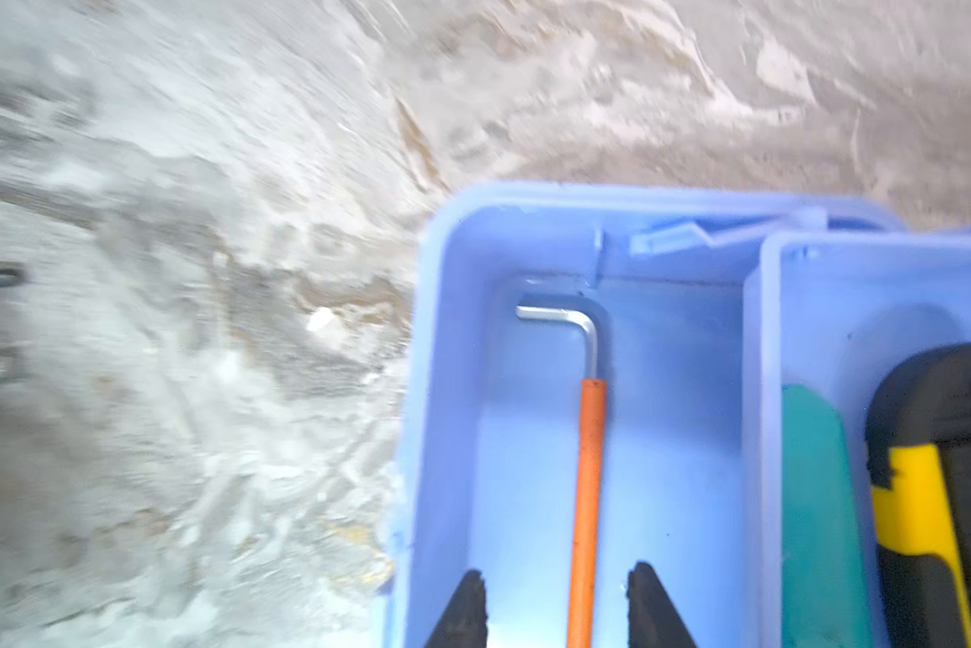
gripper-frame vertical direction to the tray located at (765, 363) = up
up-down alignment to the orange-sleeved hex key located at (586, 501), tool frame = down by 56 millimetres
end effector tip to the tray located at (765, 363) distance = 69 millimetres
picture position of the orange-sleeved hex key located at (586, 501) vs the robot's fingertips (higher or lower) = higher
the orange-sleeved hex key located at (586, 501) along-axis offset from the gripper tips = 79 millimetres
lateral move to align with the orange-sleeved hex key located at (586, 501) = right by 18 millimetres
